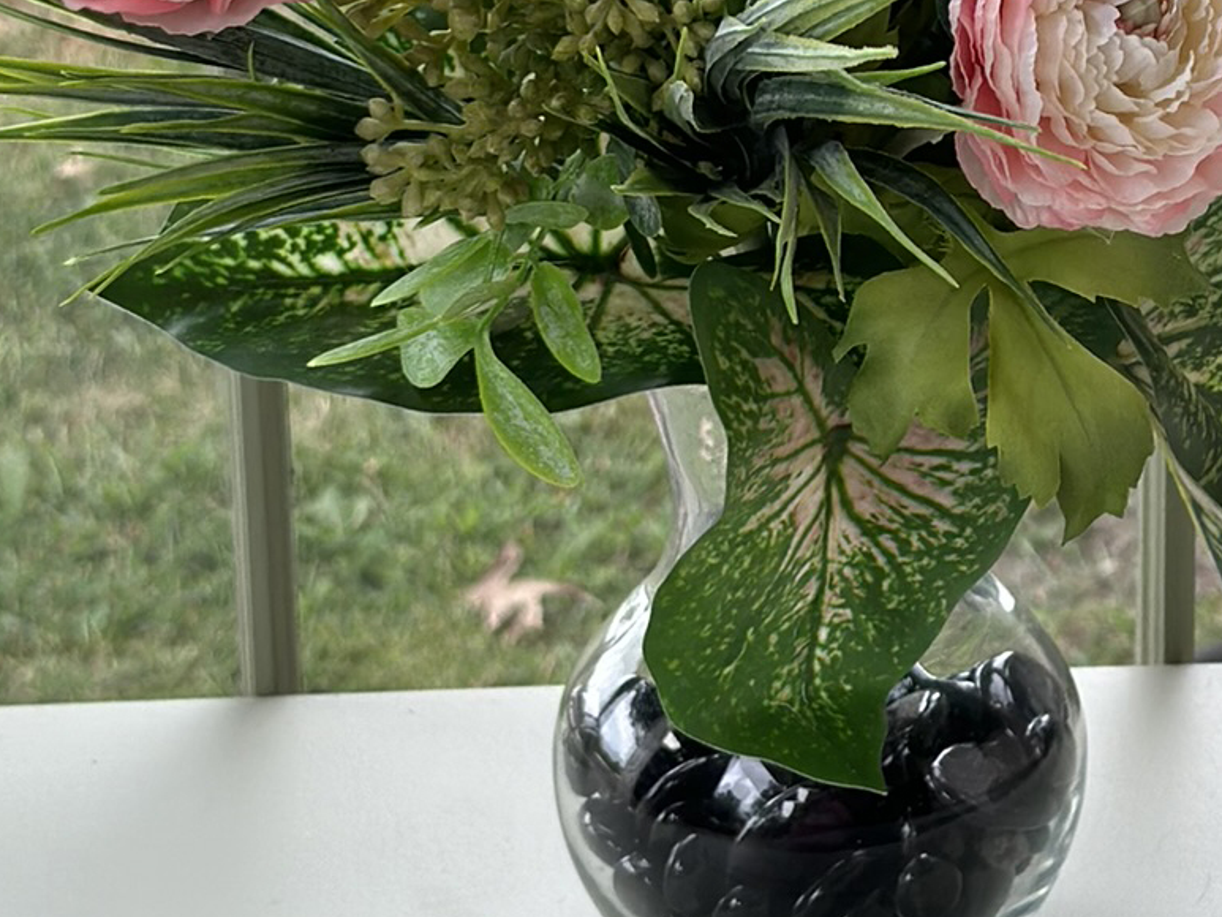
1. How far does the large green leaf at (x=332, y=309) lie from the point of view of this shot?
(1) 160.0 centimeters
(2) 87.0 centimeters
2
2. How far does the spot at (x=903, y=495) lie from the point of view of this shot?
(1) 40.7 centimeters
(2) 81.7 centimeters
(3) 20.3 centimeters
2
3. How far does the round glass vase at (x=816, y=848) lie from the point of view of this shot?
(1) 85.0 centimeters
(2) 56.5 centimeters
1
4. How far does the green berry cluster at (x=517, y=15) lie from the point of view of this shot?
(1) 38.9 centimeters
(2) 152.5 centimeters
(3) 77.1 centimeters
3
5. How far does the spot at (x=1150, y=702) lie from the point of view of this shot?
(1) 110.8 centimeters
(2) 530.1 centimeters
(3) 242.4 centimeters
1
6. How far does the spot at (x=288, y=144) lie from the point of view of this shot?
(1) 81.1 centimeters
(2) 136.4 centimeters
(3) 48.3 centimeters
1
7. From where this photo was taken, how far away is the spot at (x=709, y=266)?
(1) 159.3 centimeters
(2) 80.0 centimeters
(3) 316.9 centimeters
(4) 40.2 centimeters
2
